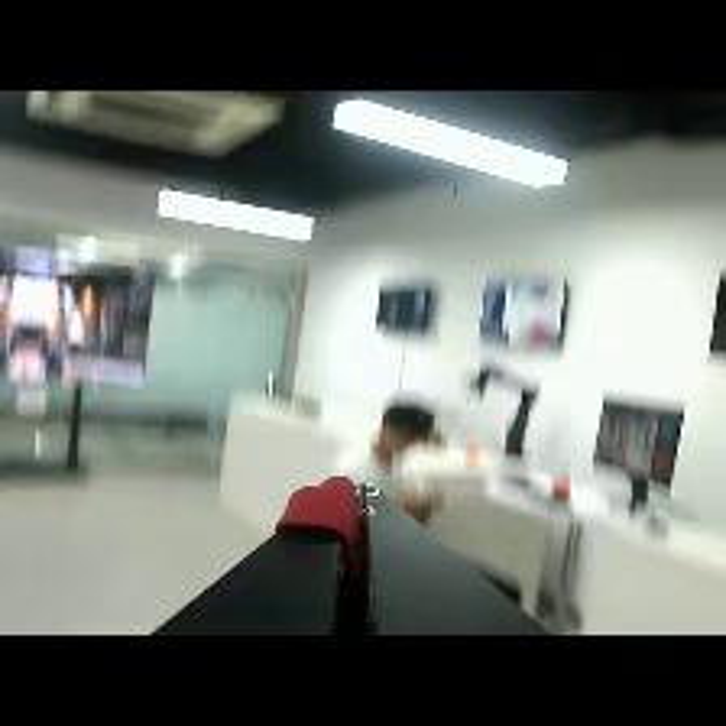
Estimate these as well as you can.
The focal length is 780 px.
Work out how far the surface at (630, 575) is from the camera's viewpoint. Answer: 2.36 meters
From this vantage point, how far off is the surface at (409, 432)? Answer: 2.52 meters
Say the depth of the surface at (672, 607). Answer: 2.24 meters
